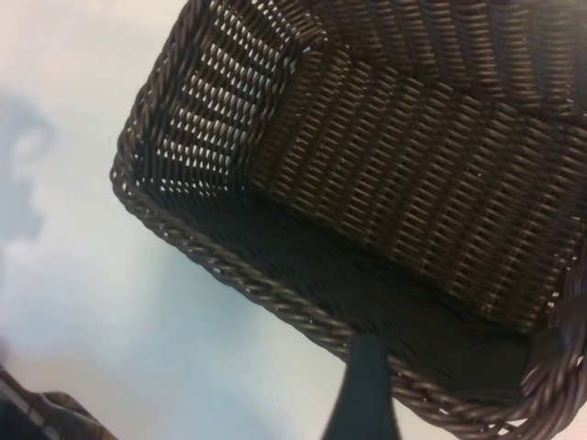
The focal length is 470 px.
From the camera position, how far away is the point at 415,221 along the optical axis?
292 mm

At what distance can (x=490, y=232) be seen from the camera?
0.902 feet

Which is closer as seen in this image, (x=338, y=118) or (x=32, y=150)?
(x=338, y=118)

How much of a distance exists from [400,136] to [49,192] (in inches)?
14.22

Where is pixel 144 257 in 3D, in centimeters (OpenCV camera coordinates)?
(-14.2, 4.4, 43.9)

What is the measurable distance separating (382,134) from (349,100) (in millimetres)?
35

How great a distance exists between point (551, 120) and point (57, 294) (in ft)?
1.50

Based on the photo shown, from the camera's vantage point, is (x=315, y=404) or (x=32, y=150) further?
(x=32, y=150)

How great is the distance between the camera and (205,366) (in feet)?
1.23

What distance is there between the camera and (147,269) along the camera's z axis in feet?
1.42

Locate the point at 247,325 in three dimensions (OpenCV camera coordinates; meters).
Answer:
(-0.039, 0.091, 0.370)

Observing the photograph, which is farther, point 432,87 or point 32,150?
point 32,150

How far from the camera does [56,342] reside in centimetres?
45.2

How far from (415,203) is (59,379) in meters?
0.36

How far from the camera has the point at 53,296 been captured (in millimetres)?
475

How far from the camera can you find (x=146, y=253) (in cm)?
44.0

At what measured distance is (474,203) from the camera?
28.1 centimetres

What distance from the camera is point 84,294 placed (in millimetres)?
458

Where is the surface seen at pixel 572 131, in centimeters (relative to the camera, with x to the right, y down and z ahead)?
(15.8, -4.5, 27.2)

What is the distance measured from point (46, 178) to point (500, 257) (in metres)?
0.42

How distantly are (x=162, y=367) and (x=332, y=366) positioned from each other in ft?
0.49
